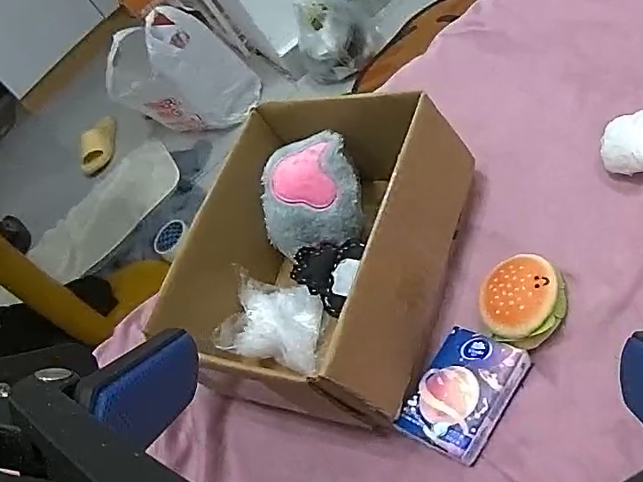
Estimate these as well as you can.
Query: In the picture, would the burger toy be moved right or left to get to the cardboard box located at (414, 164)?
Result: left
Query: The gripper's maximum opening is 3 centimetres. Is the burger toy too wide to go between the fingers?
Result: yes
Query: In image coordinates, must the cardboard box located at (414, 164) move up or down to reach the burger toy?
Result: down
